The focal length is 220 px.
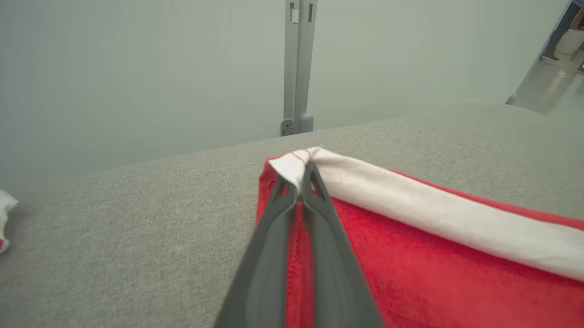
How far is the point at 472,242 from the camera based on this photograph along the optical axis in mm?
141

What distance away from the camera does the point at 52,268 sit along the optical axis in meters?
0.130

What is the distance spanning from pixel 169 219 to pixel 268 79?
381 millimetres

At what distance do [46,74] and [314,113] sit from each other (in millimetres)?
509

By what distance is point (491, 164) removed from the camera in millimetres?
244

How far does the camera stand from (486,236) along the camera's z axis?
0.462 ft

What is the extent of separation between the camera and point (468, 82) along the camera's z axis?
76.1 cm

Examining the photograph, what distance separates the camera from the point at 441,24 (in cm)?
58.3

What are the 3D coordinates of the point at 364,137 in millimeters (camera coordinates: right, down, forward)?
(92, -23, 282)

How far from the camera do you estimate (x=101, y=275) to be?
13.1cm

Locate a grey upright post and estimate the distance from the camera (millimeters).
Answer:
[298, 68], 495 millimeters

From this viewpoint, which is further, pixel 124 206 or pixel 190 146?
pixel 190 146

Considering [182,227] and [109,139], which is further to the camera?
[109,139]

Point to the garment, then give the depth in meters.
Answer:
(410, 255), 0.139 meters

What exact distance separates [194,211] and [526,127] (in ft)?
1.571

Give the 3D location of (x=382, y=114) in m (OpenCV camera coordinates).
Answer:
(0.276, -0.127, 0.681)

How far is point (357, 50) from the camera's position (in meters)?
0.528

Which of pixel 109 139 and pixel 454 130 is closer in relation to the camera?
pixel 454 130

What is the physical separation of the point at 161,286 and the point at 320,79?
502 millimetres
